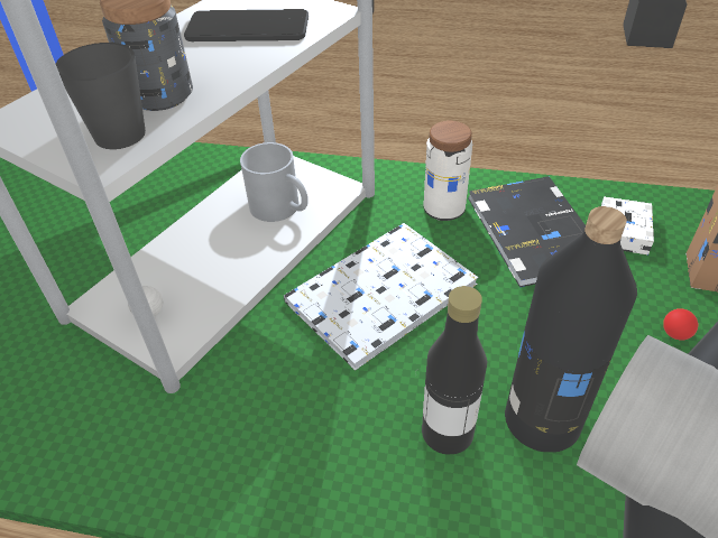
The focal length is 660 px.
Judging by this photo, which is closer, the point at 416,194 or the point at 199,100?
the point at 199,100

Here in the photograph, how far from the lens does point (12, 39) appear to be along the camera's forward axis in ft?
8.034

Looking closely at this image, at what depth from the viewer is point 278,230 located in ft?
3.229

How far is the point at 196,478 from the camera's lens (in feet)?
2.385

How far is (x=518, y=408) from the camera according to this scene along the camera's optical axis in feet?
2.350

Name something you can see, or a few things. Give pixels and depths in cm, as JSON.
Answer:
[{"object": "bottle", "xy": [571, 334], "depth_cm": 59.1}, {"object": "ball", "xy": [680, 324], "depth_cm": 81.6}, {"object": "cup", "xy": [104, 95], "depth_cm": 59.3}]

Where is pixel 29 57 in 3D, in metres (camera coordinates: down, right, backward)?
(-0.157, -0.245, -0.488)

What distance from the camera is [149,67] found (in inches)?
25.54

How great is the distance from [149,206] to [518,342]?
2.018 ft

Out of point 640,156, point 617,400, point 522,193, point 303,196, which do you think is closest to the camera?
point 617,400

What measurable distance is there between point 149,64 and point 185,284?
34.8cm

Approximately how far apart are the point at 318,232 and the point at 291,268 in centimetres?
7.2

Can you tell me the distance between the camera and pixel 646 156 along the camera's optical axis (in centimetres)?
242.3

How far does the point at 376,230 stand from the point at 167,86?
1.380ft

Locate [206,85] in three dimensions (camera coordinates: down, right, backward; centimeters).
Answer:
(-20.2, -16.7, -72.2)

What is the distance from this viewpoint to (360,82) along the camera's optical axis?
915 millimetres

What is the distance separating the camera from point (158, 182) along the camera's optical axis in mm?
1102

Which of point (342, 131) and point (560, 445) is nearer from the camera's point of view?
point (560, 445)
